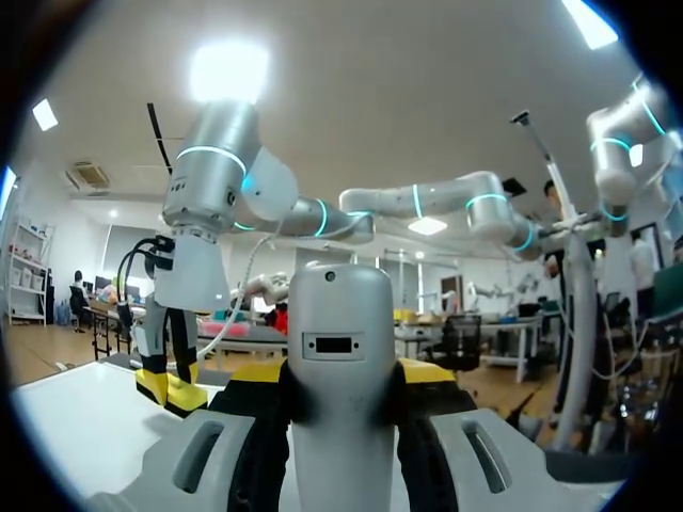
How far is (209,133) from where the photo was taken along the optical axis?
0.196 m

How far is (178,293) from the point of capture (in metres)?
0.176

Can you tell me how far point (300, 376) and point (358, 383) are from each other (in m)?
0.023

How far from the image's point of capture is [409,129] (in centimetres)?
194.4

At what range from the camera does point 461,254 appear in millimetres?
4616

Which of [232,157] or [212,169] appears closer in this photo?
[212,169]

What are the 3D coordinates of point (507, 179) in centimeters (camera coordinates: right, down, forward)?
(230.3, -120.9, 248.2)

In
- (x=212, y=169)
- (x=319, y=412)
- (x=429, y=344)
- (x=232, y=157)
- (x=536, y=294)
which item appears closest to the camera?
(x=319, y=412)

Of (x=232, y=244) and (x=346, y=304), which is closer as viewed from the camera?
(x=346, y=304)

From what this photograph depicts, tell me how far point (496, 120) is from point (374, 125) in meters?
1.284

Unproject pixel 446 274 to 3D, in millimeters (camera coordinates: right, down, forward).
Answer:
(2498, 272, 5287)

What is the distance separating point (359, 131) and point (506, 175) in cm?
212.0

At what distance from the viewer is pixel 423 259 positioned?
5.161 metres

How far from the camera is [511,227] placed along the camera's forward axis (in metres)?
0.493

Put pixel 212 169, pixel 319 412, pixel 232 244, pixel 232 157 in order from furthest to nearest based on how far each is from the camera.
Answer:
pixel 232 244 → pixel 232 157 → pixel 212 169 → pixel 319 412

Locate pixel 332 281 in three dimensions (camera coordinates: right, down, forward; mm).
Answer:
(-6, 7, 87)

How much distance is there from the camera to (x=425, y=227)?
4019mm

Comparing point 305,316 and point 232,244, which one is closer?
point 305,316

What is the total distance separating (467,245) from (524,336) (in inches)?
105.49

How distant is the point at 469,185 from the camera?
52.2 cm

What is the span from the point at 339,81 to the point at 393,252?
3.828 metres

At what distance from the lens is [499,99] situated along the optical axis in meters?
1.281

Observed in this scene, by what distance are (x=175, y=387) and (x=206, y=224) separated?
0.690 ft
